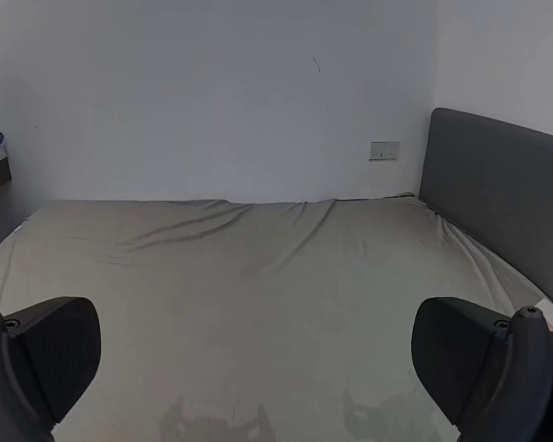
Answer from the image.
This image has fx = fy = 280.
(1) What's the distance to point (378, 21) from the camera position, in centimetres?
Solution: Around 102.0cm
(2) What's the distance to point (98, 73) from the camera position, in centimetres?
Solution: Around 92.8cm
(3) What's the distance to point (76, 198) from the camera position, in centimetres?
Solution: Around 119.4cm
